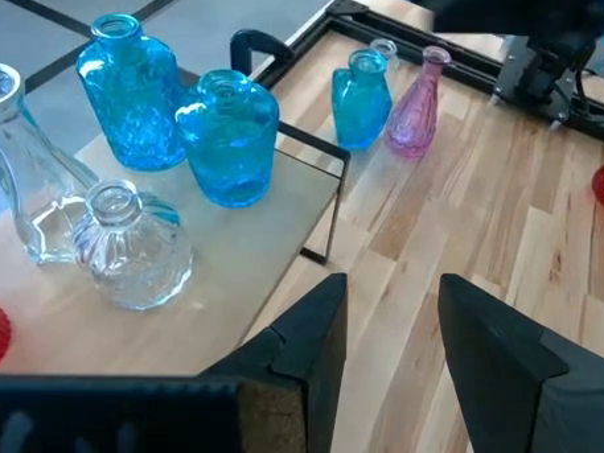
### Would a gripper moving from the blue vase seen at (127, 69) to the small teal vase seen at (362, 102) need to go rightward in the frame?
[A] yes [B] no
A

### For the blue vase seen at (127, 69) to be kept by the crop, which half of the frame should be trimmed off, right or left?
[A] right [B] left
A

